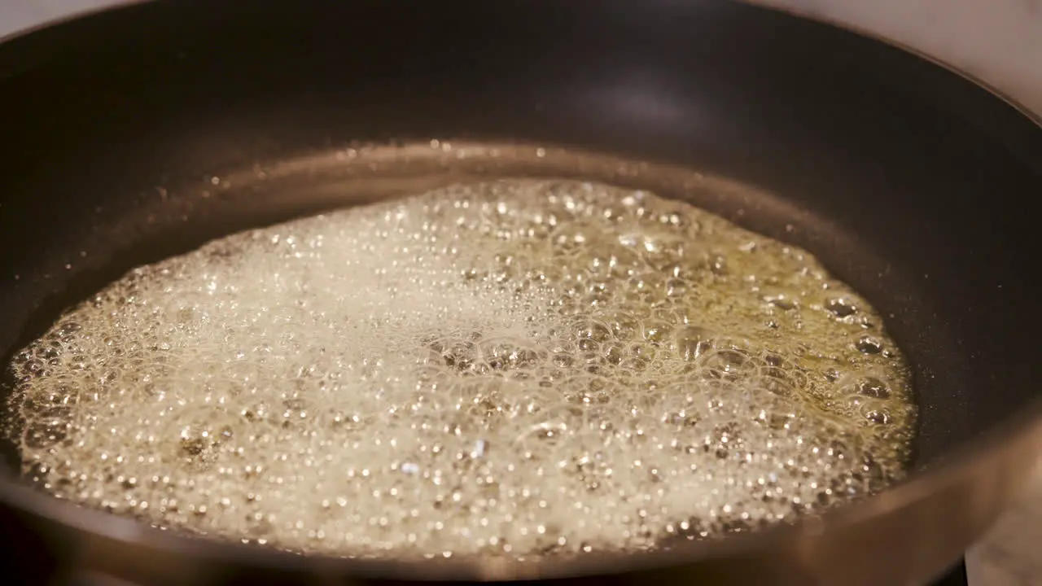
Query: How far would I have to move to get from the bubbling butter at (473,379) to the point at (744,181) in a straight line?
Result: Around 102 mm.
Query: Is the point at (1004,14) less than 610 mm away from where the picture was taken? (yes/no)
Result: Yes.
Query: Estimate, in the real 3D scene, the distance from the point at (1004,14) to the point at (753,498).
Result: Around 132 mm.
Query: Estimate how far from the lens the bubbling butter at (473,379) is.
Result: Around 273 mm.
